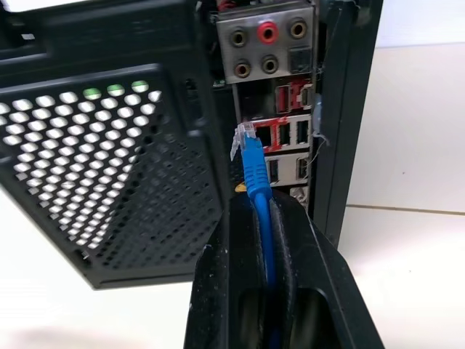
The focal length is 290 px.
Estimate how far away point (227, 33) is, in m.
0.113
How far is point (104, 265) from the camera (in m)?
0.206
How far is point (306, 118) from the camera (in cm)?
13.7
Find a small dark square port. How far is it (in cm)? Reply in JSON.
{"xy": [285, 129], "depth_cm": 14.1}
